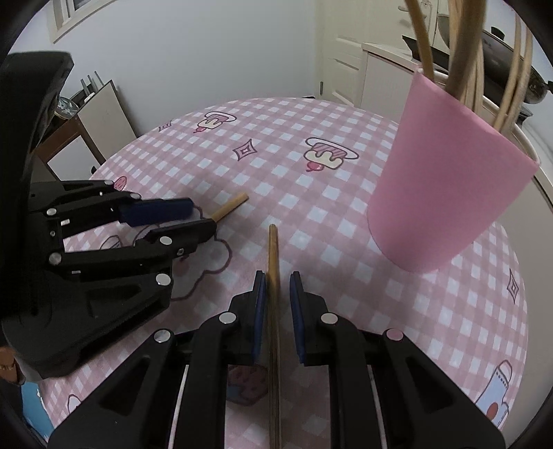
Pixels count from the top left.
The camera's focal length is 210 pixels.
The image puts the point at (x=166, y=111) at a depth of 46.5 inches.
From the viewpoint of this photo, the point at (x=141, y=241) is 3.9 inches away.
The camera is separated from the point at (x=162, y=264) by 3.6 inches.
